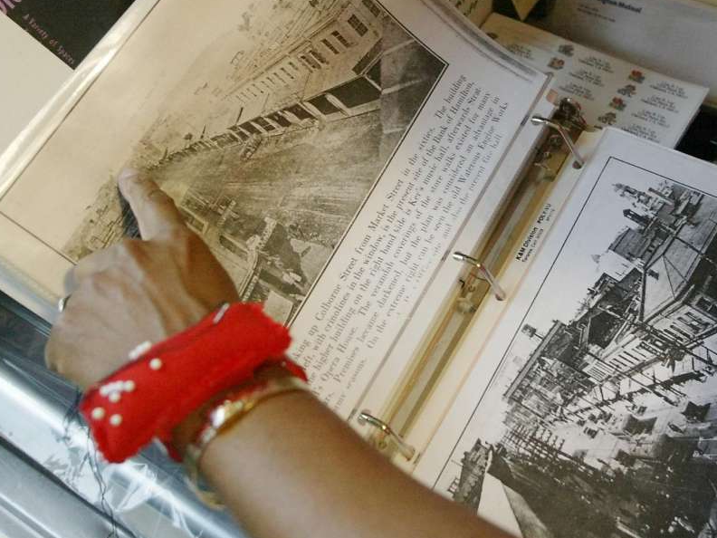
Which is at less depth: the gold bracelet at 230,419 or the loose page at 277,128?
gold bracelet
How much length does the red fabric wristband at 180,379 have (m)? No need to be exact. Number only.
0.10
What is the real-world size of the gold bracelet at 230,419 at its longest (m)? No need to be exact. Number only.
0.06
